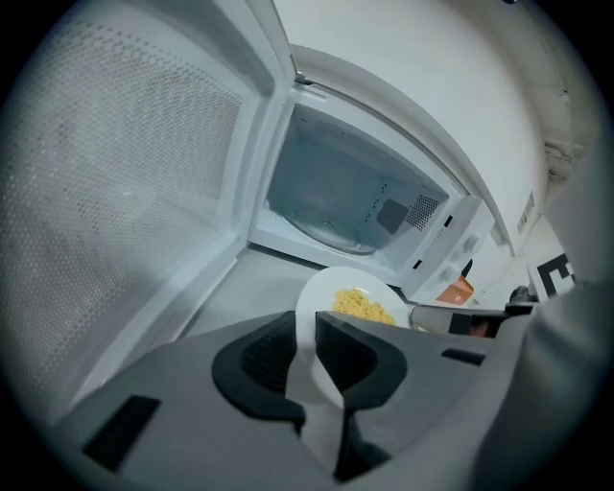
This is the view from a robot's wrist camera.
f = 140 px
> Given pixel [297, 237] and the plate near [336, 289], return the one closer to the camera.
The plate near [336, 289]
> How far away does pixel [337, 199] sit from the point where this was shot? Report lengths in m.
0.457 metres
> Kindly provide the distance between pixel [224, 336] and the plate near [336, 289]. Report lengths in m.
0.114 metres
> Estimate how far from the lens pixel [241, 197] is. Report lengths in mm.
146 millimetres
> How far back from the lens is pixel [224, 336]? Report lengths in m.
0.066 metres
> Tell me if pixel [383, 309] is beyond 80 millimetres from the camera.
Yes
